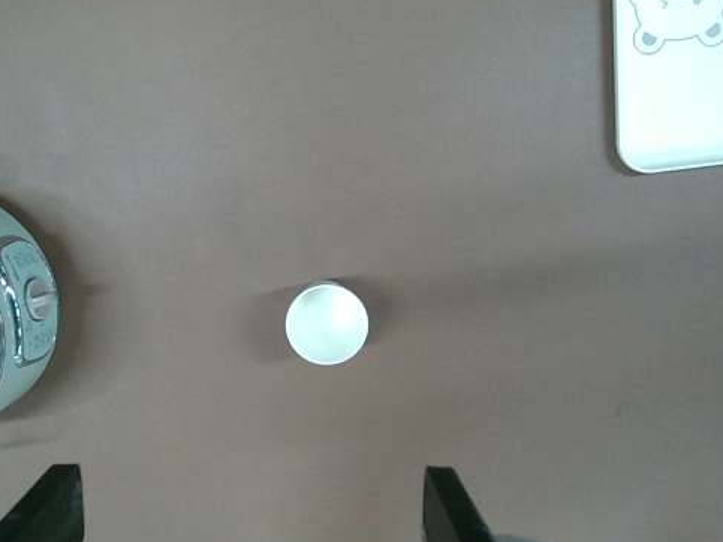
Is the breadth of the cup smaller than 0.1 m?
yes

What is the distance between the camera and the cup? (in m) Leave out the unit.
0.574

